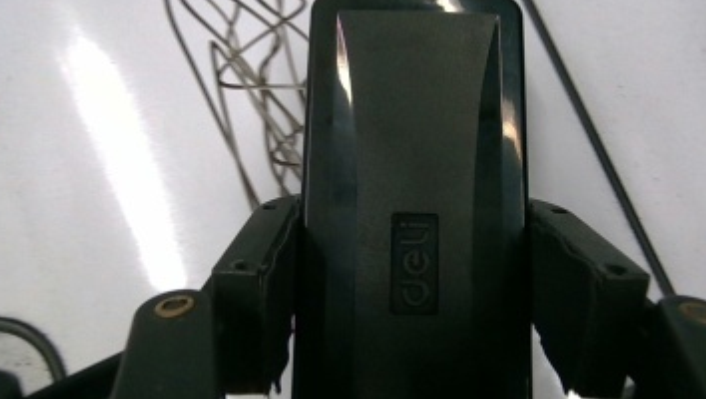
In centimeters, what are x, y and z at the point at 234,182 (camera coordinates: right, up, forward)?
(-3.3, 0.5, 12.2)

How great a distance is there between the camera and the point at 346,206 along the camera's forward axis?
0.263ft

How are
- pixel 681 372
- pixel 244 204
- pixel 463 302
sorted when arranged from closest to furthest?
pixel 681 372
pixel 463 302
pixel 244 204

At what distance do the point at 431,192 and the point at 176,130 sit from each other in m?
0.08

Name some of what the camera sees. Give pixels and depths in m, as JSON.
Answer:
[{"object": "black rectangular plastic eraser block", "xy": [411, 204], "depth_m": 0.080}]

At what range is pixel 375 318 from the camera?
7.7 centimetres

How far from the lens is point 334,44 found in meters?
0.08

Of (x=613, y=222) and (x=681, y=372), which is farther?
(x=613, y=222)

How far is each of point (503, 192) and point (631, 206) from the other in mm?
71

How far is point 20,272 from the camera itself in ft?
0.39

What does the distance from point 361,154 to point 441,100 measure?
0.060 feet

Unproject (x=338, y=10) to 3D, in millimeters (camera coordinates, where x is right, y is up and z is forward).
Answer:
(-3, 37, 85)

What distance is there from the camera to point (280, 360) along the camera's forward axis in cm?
7.5

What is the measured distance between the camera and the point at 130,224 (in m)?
0.12

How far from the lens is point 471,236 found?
79 millimetres

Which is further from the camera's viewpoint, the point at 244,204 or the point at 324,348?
the point at 244,204

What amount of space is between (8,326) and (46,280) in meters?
0.01

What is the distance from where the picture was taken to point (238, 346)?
0.07 metres
